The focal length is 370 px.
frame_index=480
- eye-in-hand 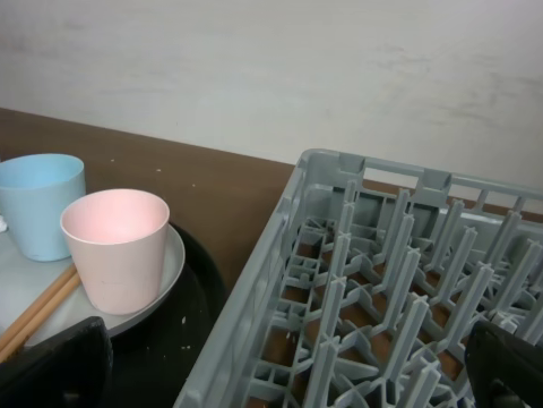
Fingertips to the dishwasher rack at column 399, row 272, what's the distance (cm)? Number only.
21.7

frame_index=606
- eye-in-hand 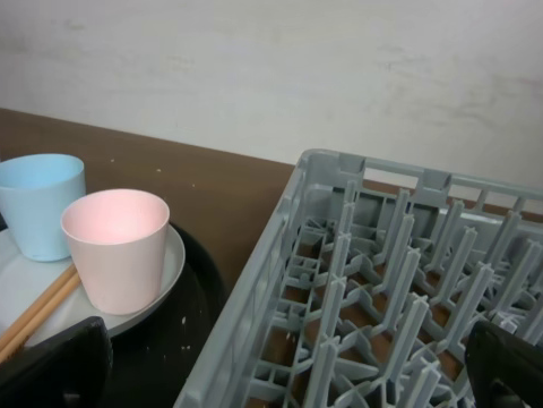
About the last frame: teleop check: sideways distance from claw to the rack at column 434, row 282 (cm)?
16.0 right

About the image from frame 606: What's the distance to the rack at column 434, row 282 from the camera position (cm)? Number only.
38.9

